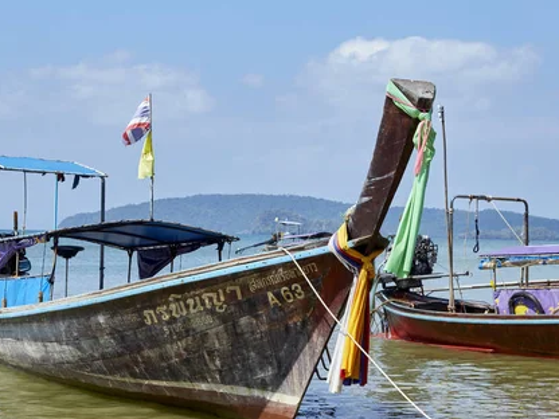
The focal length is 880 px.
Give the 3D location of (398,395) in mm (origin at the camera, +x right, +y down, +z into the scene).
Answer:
(1660, 2598, 12264)

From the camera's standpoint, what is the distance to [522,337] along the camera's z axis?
1618 cm

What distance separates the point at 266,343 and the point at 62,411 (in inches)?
122

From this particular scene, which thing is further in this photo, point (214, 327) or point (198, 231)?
point (198, 231)

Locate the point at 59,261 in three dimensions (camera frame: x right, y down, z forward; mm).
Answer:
(-15755, 3711, 62787)

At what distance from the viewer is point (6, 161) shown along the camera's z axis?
50.8 ft

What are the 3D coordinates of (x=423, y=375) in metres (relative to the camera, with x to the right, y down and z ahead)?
(2.38, 2.73, 14.47)

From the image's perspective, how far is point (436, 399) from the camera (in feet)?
39.9

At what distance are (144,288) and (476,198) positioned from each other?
38.8ft

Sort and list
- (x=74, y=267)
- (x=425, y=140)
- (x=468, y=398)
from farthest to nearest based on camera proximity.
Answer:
(x=74, y=267) → (x=468, y=398) → (x=425, y=140)

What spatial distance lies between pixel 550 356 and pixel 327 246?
340 inches

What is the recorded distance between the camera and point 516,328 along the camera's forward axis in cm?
1624

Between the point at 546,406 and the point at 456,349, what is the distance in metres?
5.98

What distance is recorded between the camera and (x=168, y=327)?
9.78 metres

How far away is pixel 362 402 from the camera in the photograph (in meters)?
11.6

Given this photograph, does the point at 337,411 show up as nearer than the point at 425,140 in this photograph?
No

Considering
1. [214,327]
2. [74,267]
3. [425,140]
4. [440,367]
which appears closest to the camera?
[425,140]

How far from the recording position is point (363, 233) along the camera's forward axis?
27.7ft

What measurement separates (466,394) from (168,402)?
4630 mm

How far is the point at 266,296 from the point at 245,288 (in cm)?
24

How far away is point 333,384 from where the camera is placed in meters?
8.64

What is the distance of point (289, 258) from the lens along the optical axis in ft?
28.9

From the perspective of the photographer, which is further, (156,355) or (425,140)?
(156,355)
